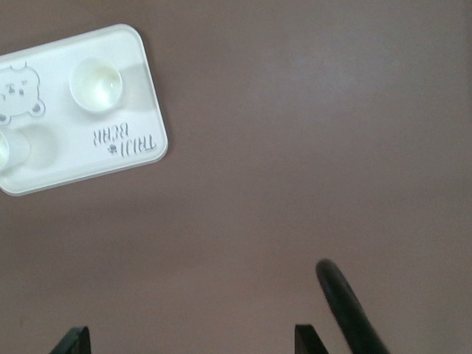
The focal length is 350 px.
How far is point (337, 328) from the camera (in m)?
0.652
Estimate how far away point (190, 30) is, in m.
0.553
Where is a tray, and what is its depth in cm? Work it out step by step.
Location: (79, 144)
Opposite edges: (47, 44), (83, 179)
Span in the image = √((83 - 47)² + (179 - 44)²) = 140 px
Actual span ≈ 22.5 cm
Depth = focal length × actual span / span in the image = 350 × 22.5 / 140 = 56.2 cm
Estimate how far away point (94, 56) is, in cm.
56.2
